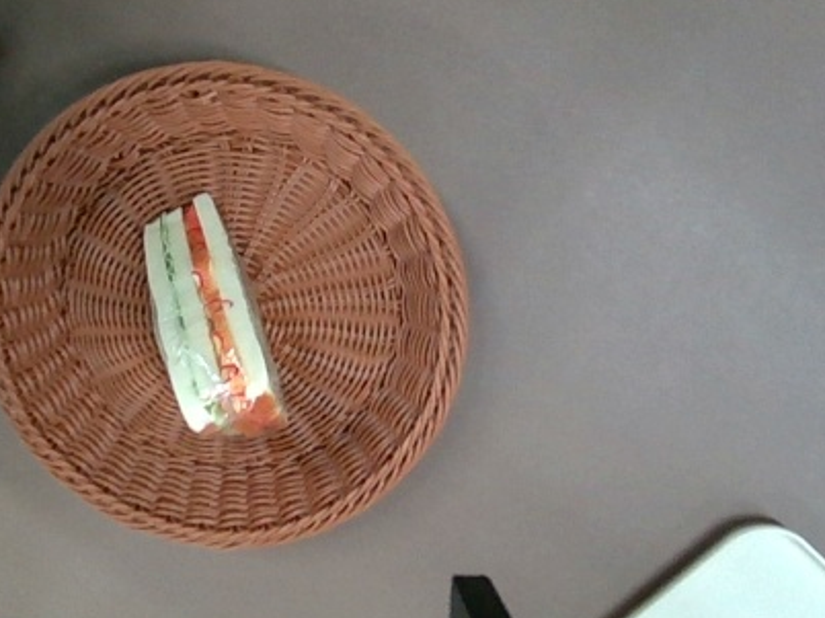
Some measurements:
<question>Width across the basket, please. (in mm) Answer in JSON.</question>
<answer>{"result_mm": 287}</answer>
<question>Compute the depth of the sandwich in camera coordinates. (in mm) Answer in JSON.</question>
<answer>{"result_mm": 423}</answer>
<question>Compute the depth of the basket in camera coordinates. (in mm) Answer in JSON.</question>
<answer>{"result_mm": 505}</answer>
